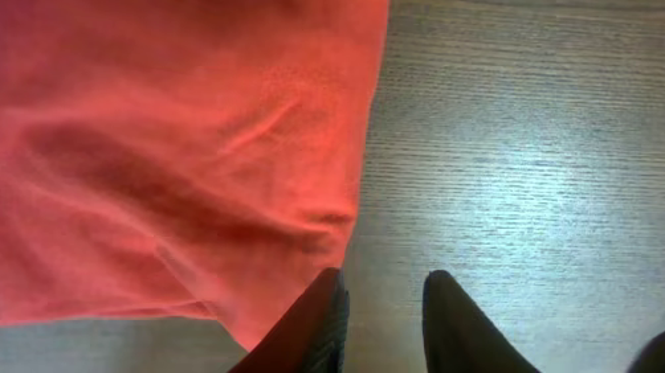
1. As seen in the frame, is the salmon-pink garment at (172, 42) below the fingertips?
No.
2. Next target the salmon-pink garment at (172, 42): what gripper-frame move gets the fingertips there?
Left 0.077 meters, up 0.037 meters and forward 0.082 meters.
